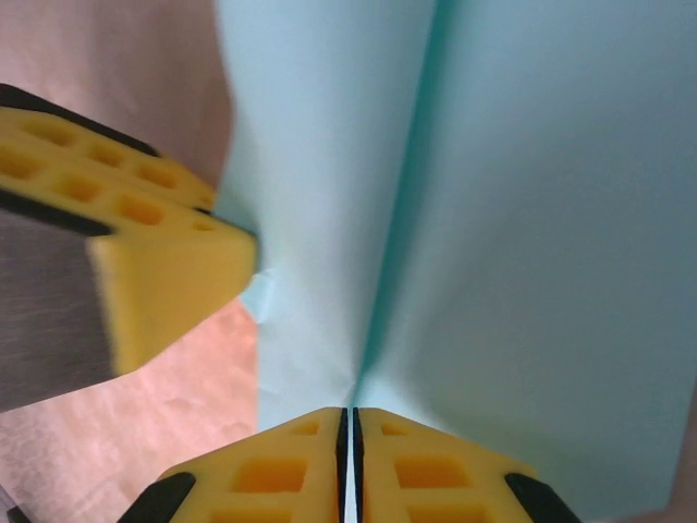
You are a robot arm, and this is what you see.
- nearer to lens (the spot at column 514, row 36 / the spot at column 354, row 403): The spot at column 514, row 36.
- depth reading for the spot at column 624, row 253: 68 mm.
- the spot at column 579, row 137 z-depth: 67 mm.
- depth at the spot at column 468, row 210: 80 mm.
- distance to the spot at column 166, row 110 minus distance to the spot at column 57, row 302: 55 mm.
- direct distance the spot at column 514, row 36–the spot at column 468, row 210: 29 mm.
